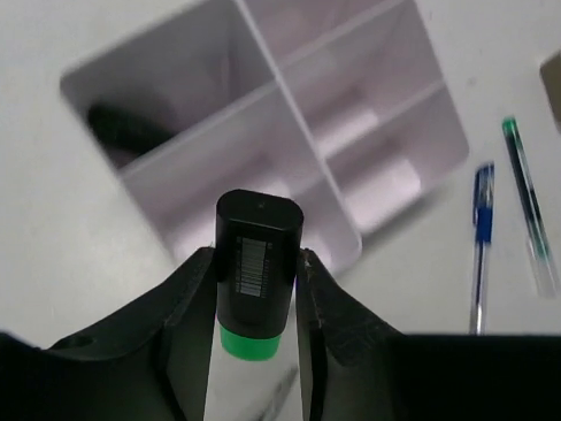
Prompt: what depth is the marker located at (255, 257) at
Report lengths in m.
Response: Looks like 0.135 m.

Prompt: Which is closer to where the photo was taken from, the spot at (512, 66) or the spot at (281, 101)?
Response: Going with the spot at (281, 101).

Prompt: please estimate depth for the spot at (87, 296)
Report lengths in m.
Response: Looks like 0.307 m.

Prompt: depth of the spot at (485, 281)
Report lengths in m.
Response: The depth is 0.341 m.

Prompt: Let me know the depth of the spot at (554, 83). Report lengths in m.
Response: Somewhere near 0.371 m.

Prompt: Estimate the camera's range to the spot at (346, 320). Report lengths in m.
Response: About 0.087 m.

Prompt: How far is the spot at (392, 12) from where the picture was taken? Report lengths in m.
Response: Roughly 0.260 m from the viewpoint.

